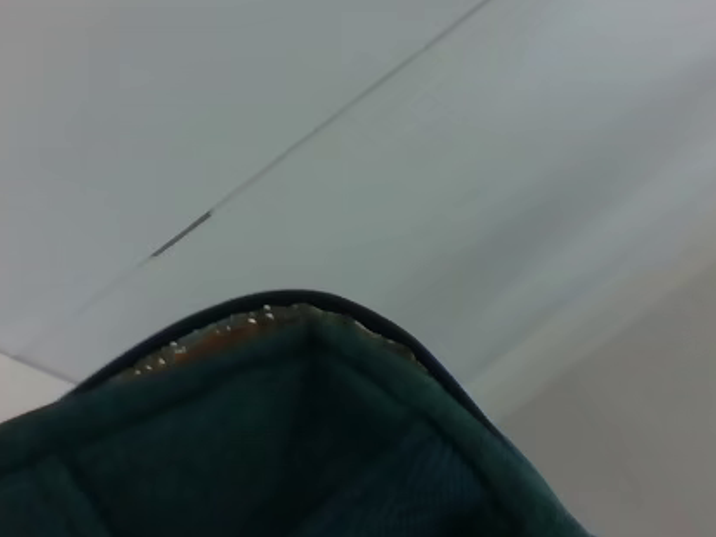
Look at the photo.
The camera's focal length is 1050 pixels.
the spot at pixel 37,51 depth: 17.5 inches
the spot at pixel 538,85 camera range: 29.6 inches
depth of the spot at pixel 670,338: 64.3 inches
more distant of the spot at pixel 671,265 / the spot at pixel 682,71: the spot at pixel 671,265
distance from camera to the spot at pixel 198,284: 27.6 inches
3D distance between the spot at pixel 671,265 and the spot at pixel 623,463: 12.8 inches
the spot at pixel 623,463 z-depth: 63.4 inches
